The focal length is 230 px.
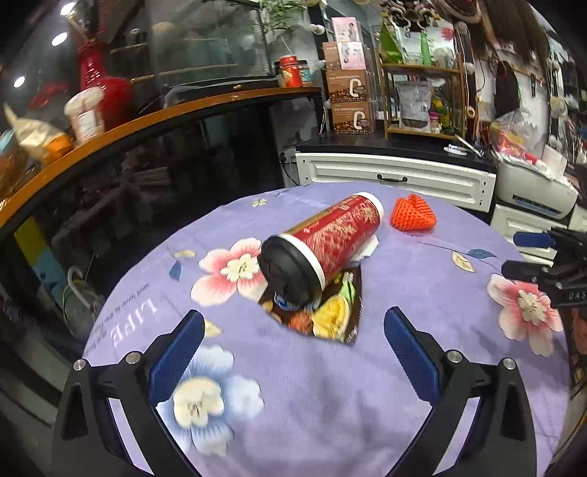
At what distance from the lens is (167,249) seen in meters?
0.41

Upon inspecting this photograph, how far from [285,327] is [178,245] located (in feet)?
0.99

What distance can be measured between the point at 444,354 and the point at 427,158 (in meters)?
0.75

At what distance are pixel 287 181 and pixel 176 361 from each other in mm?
1407

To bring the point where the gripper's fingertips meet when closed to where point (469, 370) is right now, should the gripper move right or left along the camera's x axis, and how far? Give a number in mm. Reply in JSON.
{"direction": "right", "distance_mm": 62}

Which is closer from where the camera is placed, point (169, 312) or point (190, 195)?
point (169, 312)

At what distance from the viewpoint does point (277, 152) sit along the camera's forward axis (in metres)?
1.31

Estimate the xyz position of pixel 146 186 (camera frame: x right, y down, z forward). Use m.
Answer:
(-1.215, -0.495, 1.516)

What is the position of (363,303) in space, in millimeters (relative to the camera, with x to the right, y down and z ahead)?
(79, 66, 245)

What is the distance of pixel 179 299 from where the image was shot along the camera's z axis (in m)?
0.29

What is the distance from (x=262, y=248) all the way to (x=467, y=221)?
1.238 feet

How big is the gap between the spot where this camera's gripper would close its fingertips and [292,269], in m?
0.08

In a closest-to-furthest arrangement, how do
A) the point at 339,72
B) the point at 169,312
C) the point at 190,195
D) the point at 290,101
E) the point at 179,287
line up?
the point at 169,312 < the point at 179,287 < the point at 339,72 < the point at 290,101 < the point at 190,195

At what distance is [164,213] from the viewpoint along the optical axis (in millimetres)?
1302

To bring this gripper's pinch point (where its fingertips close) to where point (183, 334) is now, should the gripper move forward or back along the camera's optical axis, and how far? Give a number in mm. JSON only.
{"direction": "back", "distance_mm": 45}

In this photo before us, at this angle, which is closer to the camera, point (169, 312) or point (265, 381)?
point (265, 381)

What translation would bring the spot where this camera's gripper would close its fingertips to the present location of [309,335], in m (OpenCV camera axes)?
(0.016, 0.059, 0.094)

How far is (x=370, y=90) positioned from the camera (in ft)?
2.53

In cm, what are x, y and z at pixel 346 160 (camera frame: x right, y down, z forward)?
(18.6, -30.9, 75.4)

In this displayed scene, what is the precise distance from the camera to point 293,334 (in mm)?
229

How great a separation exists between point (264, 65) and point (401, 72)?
607mm

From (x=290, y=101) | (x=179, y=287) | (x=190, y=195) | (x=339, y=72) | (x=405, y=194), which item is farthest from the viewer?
(x=190, y=195)

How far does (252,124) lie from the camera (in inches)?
47.10

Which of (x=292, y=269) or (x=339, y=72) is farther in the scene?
(x=339, y=72)

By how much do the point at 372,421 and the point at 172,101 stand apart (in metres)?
0.71

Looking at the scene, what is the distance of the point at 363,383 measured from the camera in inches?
6.76

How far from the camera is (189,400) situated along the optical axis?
0.567 feet
